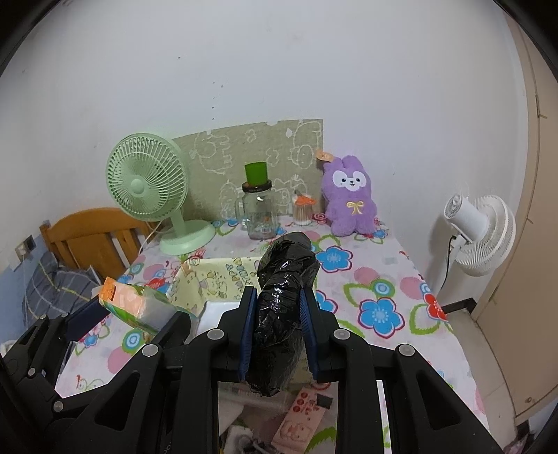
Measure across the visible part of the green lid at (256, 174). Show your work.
Actual size ≈ 5.3 cm
Edges: (255, 162), (258, 185)
Size in the image = √((258 − 255)² + (185 − 162)²) = 23 px
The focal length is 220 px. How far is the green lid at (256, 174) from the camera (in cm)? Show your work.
Depth = focal length × actual size / size in the image = 220 × 5.3 / 23 = 50.7 cm
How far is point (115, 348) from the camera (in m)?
0.269
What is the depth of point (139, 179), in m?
0.367
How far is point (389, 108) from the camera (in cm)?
47.7
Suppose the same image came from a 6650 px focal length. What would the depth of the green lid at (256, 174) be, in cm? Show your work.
Depth = focal length × actual size / size in the image = 6650 × 5.3 / 23 = 1532.4 cm
